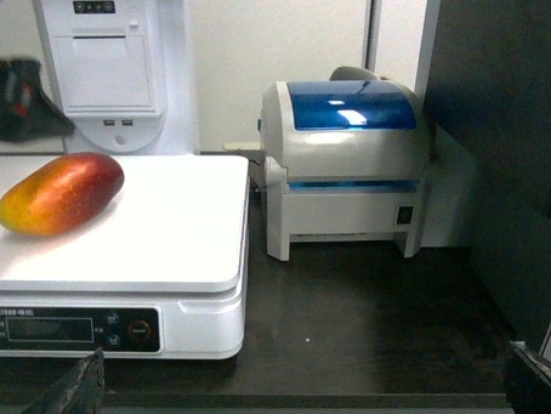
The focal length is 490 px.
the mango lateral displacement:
left: 0.164 metres
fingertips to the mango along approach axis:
0.298 metres
